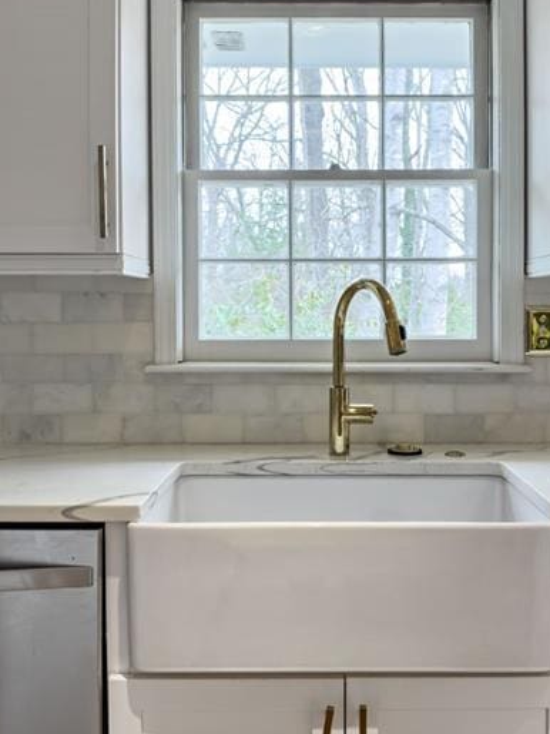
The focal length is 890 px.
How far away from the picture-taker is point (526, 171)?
2.22 meters

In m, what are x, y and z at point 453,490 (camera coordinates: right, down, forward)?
(0.41, 0.28, 2.01)

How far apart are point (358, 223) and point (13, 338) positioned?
0.93 m

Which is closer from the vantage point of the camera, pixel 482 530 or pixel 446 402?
pixel 482 530

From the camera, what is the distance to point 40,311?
2.28m

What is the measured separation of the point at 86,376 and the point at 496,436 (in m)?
1.06

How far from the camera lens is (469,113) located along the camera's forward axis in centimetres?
231

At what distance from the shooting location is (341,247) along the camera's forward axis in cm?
234

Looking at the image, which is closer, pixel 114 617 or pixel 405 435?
pixel 114 617

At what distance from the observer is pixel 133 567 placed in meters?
1.56

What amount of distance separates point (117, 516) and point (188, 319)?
34.8 inches

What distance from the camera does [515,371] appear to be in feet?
7.27

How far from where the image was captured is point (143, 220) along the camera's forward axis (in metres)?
2.16

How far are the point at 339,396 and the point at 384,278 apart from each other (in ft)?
1.42

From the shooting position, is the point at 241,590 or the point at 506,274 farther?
the point at 506,274

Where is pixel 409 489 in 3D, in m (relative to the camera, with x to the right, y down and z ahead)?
(0.31, 0.28, 2.02)

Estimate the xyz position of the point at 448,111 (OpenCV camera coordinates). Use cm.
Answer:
(45, -67, 232)

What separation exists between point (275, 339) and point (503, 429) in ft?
2.07

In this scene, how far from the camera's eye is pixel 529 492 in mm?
1707

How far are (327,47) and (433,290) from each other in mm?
690

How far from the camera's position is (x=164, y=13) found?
2.24 metres
